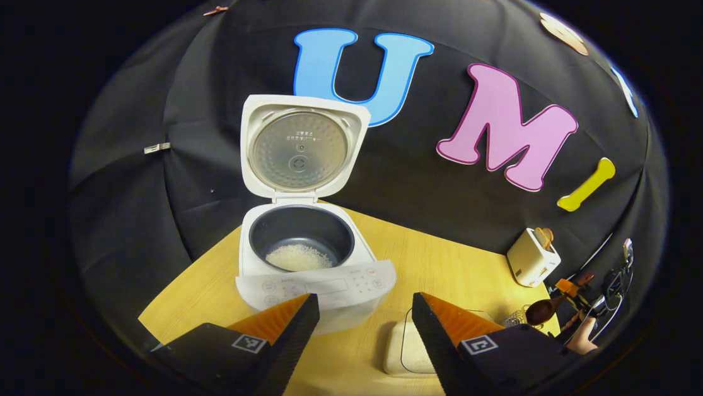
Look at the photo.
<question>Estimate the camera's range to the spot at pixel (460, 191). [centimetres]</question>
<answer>around 52.0 centimetres</answer>
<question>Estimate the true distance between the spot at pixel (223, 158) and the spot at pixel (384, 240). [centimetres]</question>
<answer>around 66.6 centimetres</answer>
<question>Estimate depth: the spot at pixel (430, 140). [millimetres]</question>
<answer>around 450 millimetres</answer>
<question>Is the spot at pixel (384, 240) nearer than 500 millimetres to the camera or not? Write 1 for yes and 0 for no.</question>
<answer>0</answer>
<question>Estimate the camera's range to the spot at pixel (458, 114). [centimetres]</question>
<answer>around 38.2 centimetres</answer>
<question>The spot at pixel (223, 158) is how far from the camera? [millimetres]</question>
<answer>around 631 millimetres</answer>
